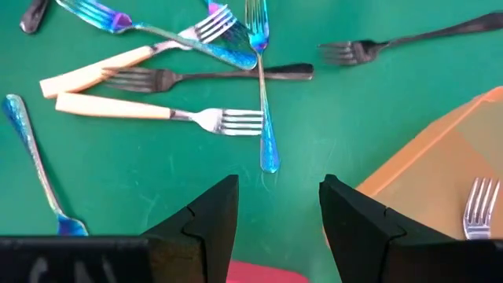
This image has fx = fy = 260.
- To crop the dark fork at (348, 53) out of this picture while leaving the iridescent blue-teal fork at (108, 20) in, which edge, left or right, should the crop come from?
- right
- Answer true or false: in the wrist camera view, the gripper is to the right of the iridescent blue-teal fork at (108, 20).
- true
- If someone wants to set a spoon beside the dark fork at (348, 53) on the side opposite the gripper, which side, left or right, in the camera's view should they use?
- right
